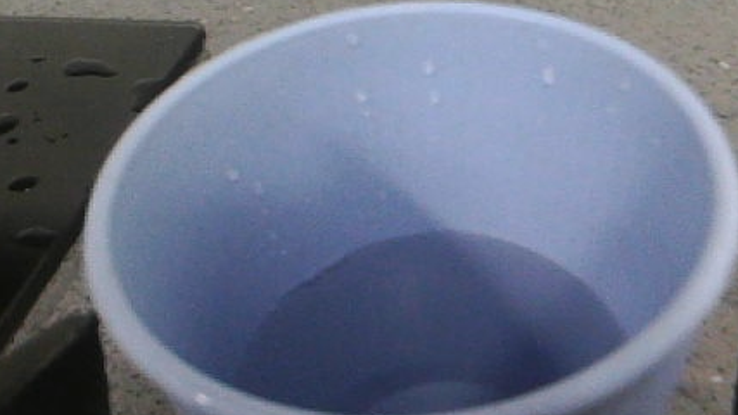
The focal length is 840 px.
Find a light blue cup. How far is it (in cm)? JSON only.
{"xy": [348, 130], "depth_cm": 14.5}
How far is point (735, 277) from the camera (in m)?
0.234
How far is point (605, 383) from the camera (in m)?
0.083
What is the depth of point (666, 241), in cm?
11.9
